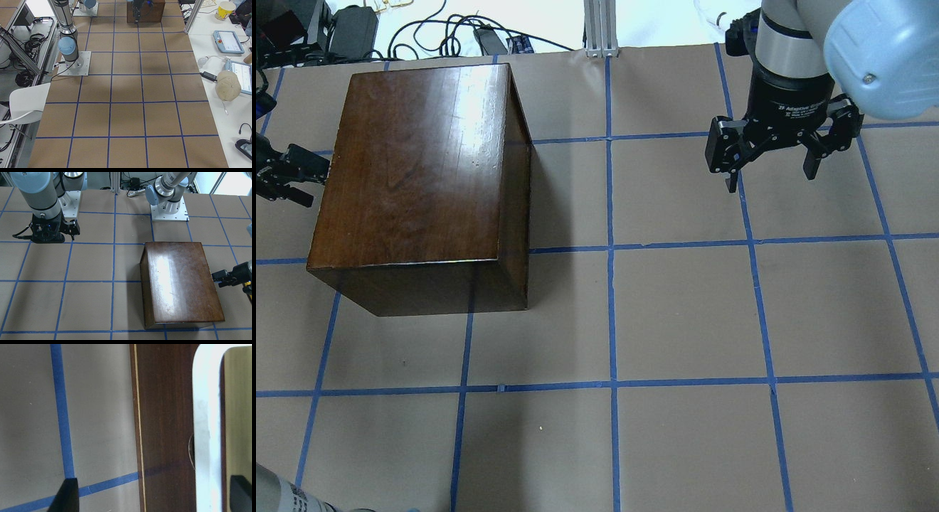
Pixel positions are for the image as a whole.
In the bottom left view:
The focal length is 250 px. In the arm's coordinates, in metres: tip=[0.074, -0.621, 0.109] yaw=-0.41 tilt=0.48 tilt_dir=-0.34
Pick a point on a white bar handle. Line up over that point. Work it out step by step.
White bar handle: pixel (208, 424)
Spot straight below the gripper: (94, 439)
Gap right in the image ≈ 0.011 m
Gap up in the image ≈ 0.043 m
Image right, in the arm's axes = (cos(yaw), sin(yaw)) = (cos(-0.41), sin(-0.41)) = (0.917, -0.399)
Image up, in the arm's axes = (-sin(yaw), cos(yaw)) = (0.399, 0.917)
Move = gap right · image right + gap up · image up = 0.011 · (0.917, -0.399) + 0.043 · (0.399, 0.917) = (0.027, 0.035) m
Goal = tip + move = (0.074, -0.621) + (0.027, 0.035) = (0.101, -0.586) m
Distance to move = √(0.027² + 0.035²) = 0.044 m
Lined up before moving (within 0.02 m)? 0.044 ≥ 0.02, so no
